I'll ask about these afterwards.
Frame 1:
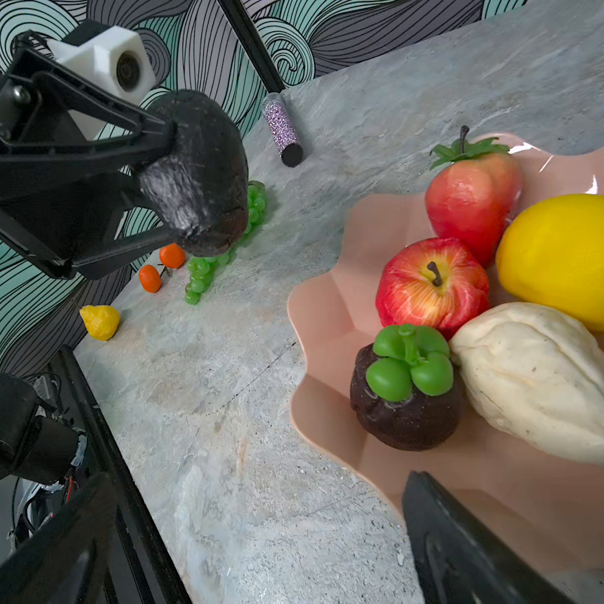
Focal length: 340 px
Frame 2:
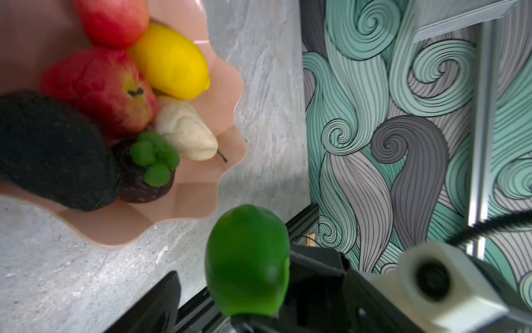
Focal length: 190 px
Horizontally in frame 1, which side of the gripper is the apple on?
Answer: right
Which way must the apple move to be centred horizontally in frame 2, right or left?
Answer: right
